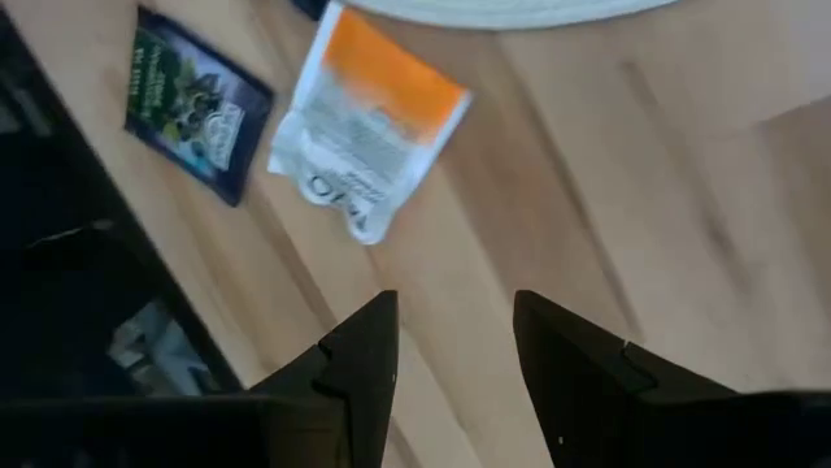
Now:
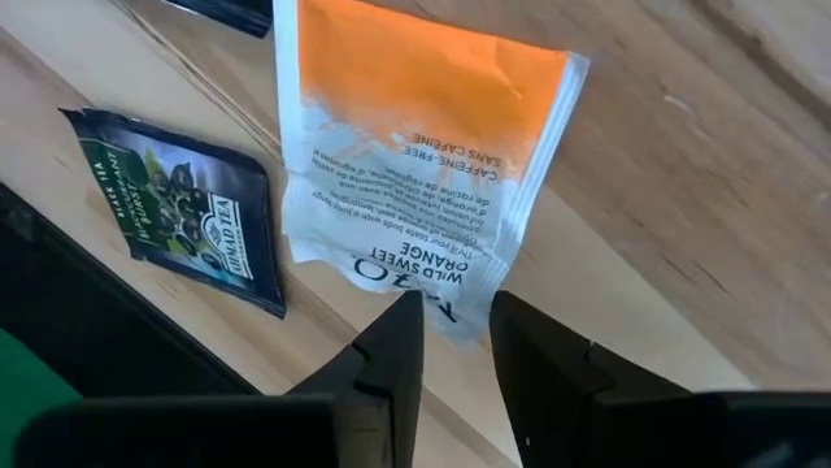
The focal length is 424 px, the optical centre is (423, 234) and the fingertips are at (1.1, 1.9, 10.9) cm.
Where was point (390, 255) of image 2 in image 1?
[337, 178]
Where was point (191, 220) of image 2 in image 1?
[199, 113]
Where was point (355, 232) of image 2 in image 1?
[321, 156]
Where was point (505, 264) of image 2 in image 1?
[404, 197]
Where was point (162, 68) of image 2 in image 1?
[234, 10]
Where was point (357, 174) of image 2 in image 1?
[336, 120]
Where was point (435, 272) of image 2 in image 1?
[363, 194]
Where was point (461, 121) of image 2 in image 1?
[405, 106]
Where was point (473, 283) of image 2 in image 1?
[384, 206]
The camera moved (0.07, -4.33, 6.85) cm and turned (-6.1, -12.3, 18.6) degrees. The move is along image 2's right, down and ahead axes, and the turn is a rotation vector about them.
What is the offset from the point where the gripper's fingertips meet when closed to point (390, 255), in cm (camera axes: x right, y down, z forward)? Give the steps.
Same point in image 1: (337, 178)
Lens distortion: small
Without the rotation = (337, 178) rotated by (6.1, 12.3, -18.6) degrees = (407, 150)
Disparity in y = 150 - 255 = -105 px
Pixels from centre = 150 - 234 = -84 px
Depth = (focal length × move down - pixels from centre × move ahead) / disparity = (424 × (-4.33) - (-84) × 6.85) / (-105) = (-1835.92 - (-575.4)) / (-105) = -1260.52 / (-105) = 12.0 cm
Right of the camera = (x - centre x) × depth / focal length = (390 - 423) × 12.0 / 424 = -0.9 cm
Down from the camera = (y - centre y) × depth / focal length = (255 - 234) × 12.0 / 424 = 0.6 cm
From the fingertips = (right, down, depth) - fingertips = (-0.9, 0.6, 12.0) - (1.1, 1.9, 10.9) = (-2.0, -1.3, 1.1) cm
Is that point where the fingertips would close? maybe
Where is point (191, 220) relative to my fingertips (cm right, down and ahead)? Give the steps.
Same point in image 1: (199, 113)
Lens distortion: small
Without the rotation = (199, 113) rotated by (6.1, 12.3, -18.6) degrees = (269, 137)
Disparity in y = 137 - 220 = -83 px
Pixels from centre = 137 - 234 = -97 px
Depth = (focal length × move down - pixels from centre × move ahead) / disparity = (424 × (-4.33) - (-97) × 6.85) / (-83) = (-1835.92 - (-664.45)) / (-83) = -1171.47 / (-83) = 14.1 cm
Right of the camera = (x - centre x) × depth / focal length = (191 - 423) × 14.1 / 424 = -7.7 cm
Down from the camera = (y - centre y) × depth / focal length = (220 - 234) × 14.1 / 424 = -0.5 cm
From the fingertips = (right, down, depth) - fingertips = (-7.7, -0.5, 14.1) - (1.1, 1.9, 10.9) = (-8.8, -2.4, 3.2) cm
Is that point where the fingertips would close? no
